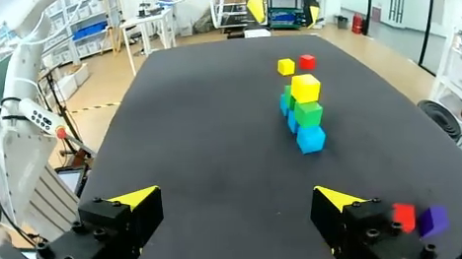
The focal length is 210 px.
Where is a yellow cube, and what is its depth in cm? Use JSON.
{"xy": [304, 87], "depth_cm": 27.4}
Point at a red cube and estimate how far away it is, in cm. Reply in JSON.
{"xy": [307, 60], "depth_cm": 50.6}
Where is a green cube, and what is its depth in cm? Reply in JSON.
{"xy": [309, 113], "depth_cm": 27.4}
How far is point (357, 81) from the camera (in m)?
0.467
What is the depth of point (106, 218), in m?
0.057
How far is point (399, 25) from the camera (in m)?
2.929
